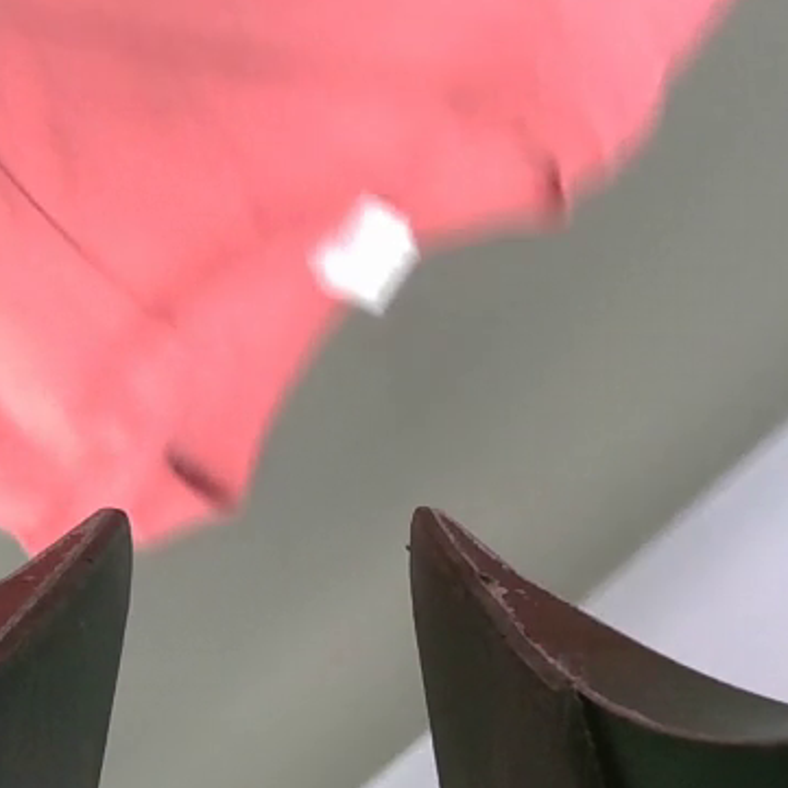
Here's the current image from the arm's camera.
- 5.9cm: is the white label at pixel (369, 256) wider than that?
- nope
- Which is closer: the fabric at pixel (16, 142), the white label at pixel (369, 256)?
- It's the fabric.
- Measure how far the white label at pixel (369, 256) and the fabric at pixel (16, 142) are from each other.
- Estimated: 10.8cm.
